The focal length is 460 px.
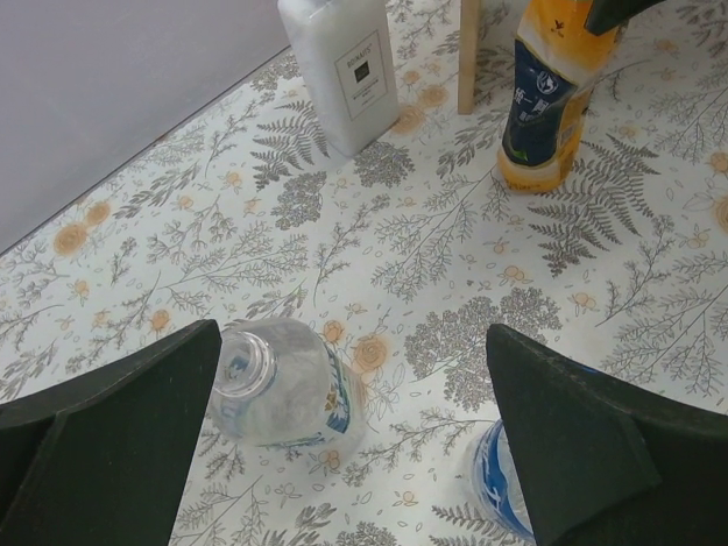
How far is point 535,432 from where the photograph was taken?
11.0 cm

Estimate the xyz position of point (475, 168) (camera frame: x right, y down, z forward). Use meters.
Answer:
(0.108, -0.101, 0.445)

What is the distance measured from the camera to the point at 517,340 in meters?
0.12

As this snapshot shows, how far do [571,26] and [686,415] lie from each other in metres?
0.26

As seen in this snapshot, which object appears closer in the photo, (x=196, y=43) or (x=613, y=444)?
(x=613, y=444)

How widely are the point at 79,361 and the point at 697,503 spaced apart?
49.5 cm

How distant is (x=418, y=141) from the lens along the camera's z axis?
46.9cm

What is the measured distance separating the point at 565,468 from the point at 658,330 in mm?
326

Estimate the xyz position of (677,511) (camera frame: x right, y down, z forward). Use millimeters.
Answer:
(44, 34, 64)

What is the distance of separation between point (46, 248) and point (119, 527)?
51.3 centimetres

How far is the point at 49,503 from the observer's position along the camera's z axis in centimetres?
7.1

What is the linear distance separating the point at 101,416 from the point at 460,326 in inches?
13.05

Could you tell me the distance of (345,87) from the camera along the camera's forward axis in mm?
394

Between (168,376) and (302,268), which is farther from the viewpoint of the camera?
(302,268)

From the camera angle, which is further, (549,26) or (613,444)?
(549,26)

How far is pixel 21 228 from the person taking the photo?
1.703 ft

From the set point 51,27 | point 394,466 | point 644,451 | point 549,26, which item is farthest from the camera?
point 51,27

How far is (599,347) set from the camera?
14.29 inches

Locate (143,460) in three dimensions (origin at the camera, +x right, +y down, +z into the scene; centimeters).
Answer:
(-4.9, 4.1, 9.9)

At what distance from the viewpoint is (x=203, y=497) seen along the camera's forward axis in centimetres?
36.6

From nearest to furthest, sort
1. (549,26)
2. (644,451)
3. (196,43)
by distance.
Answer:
1. (644,451)
2. (549,26)
3. (196,43)

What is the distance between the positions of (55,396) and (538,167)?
378 mm

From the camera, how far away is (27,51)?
41.4 centimetres
